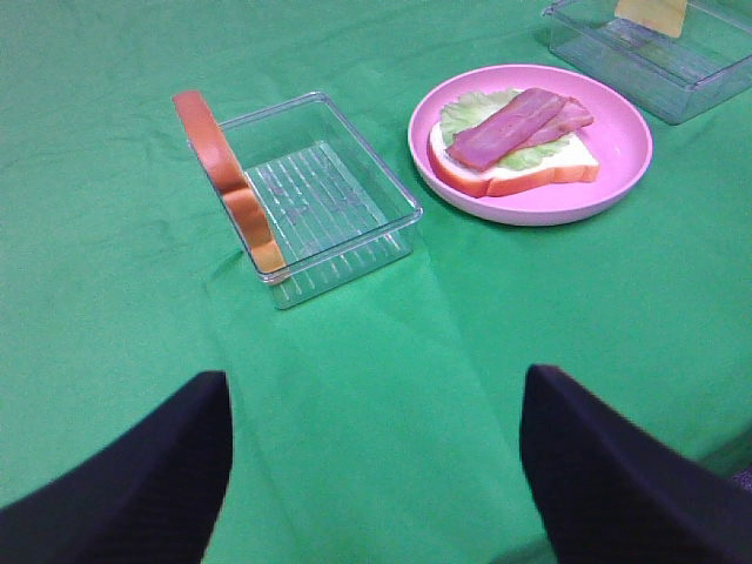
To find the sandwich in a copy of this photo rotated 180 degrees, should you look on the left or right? Left.
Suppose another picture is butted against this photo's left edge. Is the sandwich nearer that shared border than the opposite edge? No.
